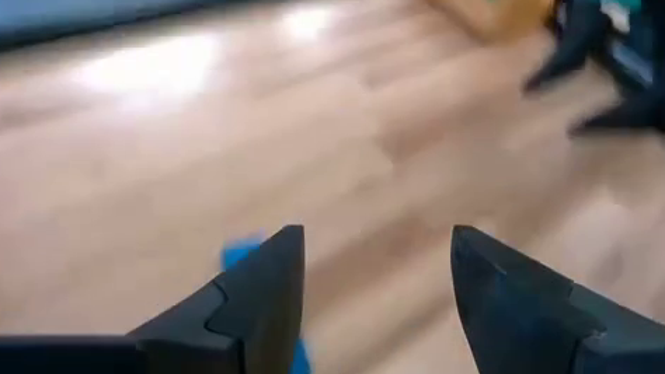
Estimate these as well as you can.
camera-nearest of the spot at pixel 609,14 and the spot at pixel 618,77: The spot at pixel 609,14
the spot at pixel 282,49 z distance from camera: 491 millimetres
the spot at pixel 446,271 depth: 364 millimetres
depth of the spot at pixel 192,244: 336 millimetres
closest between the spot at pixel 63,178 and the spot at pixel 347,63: The spot at pixel 63,178
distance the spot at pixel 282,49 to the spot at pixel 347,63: 72 millimetres
